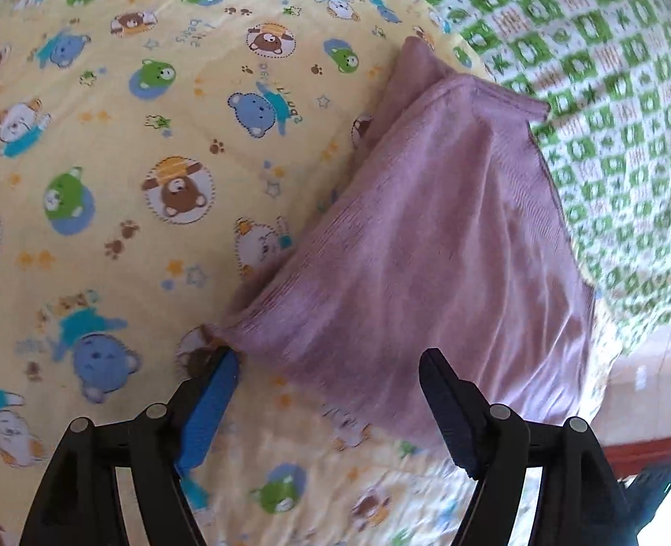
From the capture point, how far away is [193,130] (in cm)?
12.3

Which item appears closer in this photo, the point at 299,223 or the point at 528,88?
the point at 299,223

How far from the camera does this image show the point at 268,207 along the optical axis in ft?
0.462

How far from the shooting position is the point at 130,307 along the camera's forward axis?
3.99 inches

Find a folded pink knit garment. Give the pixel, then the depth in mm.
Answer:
[431, 248], 168 mm

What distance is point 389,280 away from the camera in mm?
151

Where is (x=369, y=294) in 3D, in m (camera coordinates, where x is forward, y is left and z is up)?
(0.143, -0.016, -0.010)

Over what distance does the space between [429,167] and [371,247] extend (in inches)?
2.90

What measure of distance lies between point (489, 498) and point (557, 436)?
0.040m

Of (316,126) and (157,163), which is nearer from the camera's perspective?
(157,163)

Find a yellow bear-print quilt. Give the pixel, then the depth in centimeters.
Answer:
(118, 166), 10.2 centimeters

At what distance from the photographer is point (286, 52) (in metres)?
0.152

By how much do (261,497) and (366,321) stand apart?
10.7 cm

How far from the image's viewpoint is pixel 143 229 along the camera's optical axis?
4.26 inches

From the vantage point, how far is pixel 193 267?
0.119 meters

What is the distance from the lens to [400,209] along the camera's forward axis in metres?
0.155

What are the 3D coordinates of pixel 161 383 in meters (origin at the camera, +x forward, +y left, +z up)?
(0.103, 0.073, -0.047)

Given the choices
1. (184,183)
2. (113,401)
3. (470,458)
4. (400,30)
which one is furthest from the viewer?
(400,30)

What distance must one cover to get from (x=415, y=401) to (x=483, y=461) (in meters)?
0.093
